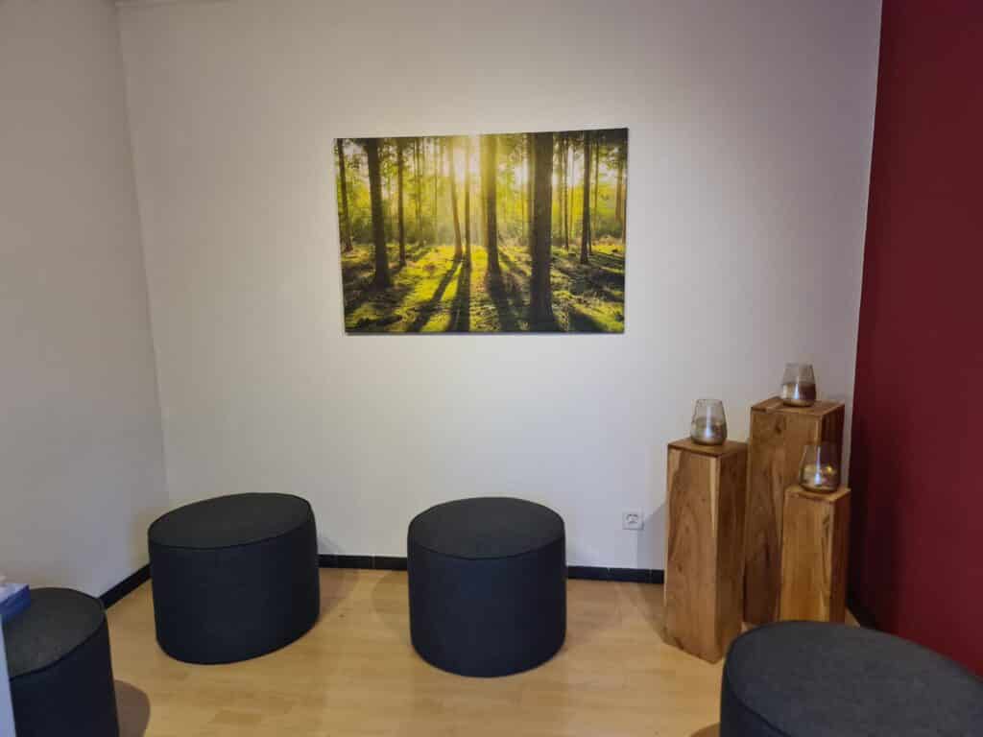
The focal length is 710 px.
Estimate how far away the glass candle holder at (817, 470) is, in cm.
244.2
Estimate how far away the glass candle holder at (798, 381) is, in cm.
265.5
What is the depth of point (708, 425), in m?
2.513
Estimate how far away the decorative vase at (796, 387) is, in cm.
265.5
